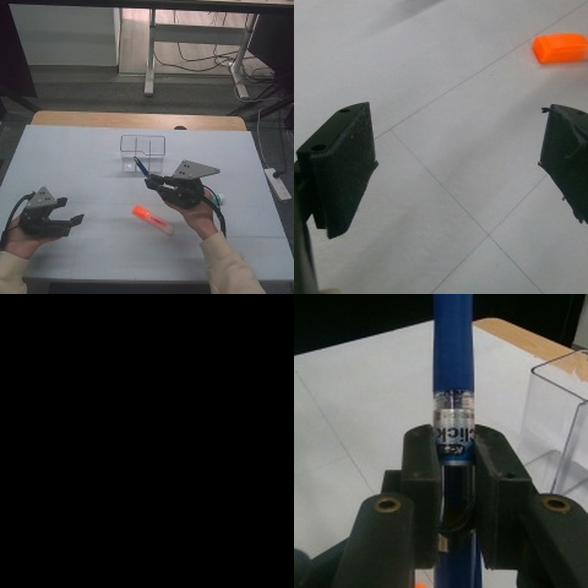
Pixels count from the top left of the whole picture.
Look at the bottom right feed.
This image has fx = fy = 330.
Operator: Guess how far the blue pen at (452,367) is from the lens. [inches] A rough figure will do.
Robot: About 4 in from the camera.
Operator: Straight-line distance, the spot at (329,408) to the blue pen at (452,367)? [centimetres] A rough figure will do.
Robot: ~31 cm
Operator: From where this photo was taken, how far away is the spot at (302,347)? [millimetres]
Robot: Maybe 1068 mm.
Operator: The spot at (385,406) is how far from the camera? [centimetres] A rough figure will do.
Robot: Estimated at 37 cm.
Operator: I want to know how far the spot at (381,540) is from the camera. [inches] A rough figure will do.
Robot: About 2 in.
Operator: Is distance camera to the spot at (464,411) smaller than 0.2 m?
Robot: Yes
